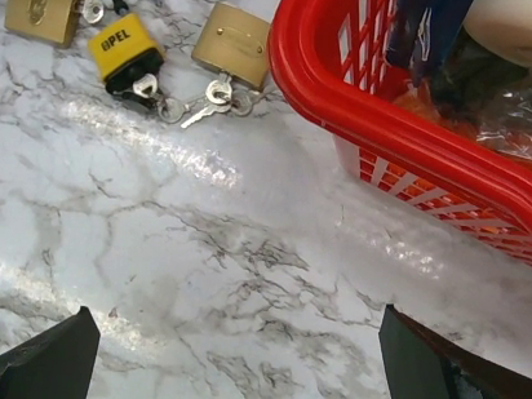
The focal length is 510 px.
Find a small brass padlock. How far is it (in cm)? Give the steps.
Position in the image: (231, 47)
Edge pixels: (226, 71), (252, 15)
Span in pixels = √((252 - 226)² + (71 - 15)²) = 62 px
Actual span ≈ 4.5 cm
Distance = focal length × actual span / span in pixels = 510 × 4.5 / 62 = 37.0 cm
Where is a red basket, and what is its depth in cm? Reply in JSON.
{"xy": [328, 34], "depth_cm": 15.6}
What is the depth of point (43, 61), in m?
0.40
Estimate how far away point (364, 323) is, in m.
0.38
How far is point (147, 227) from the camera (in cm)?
39.1
